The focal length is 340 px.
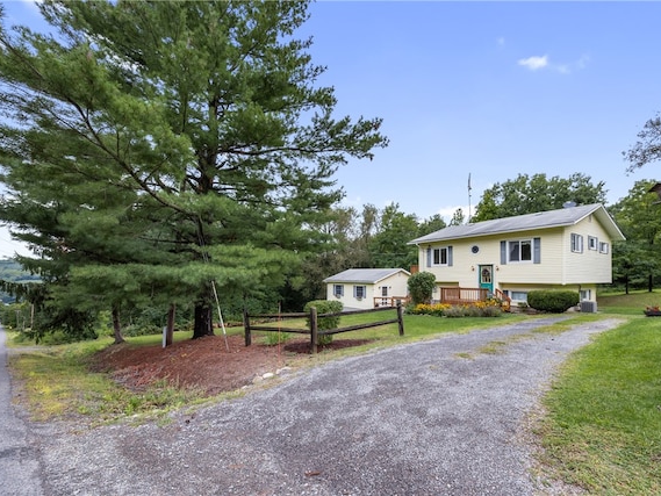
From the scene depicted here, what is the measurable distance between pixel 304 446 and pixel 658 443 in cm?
312

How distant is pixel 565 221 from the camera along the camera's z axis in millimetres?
14672

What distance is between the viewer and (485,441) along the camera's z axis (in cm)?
314

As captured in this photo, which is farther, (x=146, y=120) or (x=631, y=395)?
(x=146, y=120)

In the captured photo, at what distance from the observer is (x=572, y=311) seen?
15.1m

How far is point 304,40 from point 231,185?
4.83 metres

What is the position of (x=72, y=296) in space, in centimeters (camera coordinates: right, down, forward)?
(-667, 126, 906)

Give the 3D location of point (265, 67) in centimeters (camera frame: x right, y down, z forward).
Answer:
(-174, -484, 928)

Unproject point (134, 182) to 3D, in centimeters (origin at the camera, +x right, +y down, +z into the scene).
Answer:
(-441, -146, 783)

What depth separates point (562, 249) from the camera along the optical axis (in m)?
14.9

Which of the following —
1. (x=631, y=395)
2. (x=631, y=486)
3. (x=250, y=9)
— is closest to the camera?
(x=631, y=486)

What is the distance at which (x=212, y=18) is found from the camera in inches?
304

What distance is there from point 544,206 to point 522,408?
103 ft

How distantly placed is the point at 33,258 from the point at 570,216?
2038cm

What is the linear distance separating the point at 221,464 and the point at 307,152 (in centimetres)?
852

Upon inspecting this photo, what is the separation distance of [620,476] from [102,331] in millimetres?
32701

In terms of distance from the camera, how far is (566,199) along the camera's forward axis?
2936 centimetres

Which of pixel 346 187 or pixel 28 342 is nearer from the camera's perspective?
pixel 346 187

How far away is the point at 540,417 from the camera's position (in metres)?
3.60

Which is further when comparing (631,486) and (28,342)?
(28,342)

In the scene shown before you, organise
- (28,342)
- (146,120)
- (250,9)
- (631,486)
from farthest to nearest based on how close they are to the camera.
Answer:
(28,342), (250,9), (146,120), (631,486)

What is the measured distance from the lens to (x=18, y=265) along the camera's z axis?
11500 millimetres

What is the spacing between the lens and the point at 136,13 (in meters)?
7.79
